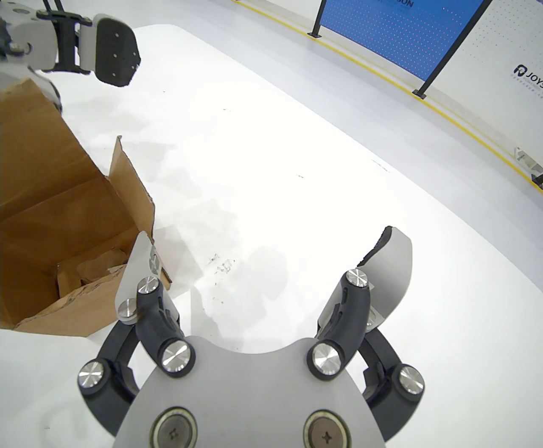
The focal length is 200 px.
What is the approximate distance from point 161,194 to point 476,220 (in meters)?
1.823

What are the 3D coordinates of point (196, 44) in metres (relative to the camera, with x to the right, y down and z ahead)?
(-0.143, -0.402, 0.450)

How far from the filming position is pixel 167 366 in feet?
0.181

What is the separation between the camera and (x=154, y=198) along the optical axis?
0.242 m

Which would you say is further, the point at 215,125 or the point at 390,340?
the point at 215,125

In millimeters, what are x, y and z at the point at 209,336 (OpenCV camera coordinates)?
(-44, 103, 182)

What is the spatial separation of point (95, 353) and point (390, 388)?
21.1cm

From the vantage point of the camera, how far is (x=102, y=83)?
338 mm

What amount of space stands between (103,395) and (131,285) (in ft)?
0.127

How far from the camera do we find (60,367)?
155 mm

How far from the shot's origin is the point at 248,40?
2.017 m

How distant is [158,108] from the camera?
1.055ft

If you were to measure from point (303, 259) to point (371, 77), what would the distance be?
8.461ft

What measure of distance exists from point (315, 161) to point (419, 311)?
0.765 ft

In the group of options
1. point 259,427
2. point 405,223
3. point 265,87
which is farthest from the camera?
point 265,87

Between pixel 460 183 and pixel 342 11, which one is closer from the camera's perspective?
pixel 460 183

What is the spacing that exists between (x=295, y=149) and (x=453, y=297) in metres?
0.285

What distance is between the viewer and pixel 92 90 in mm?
326

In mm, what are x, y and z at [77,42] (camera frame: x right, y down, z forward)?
(-161, -160, 168)

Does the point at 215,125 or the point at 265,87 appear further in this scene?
the point at 265,87

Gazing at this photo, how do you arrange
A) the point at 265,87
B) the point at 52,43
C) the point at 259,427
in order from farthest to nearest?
the point at 265,87 → the point at 52,43 → the point at 259,427

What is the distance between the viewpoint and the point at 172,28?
1.584 feet

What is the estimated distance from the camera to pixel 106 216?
0.183 metres
